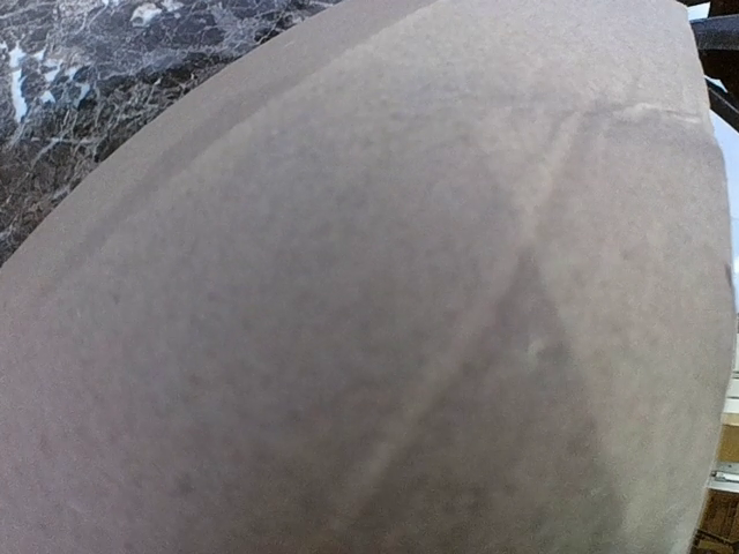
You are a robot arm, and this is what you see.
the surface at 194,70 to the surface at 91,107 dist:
5.3 cm
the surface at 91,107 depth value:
13.5 cm
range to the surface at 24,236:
12.0 cm
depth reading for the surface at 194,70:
16.1 cm
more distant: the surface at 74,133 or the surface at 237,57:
the surface at 237,57
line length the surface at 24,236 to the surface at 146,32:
10.9 cm
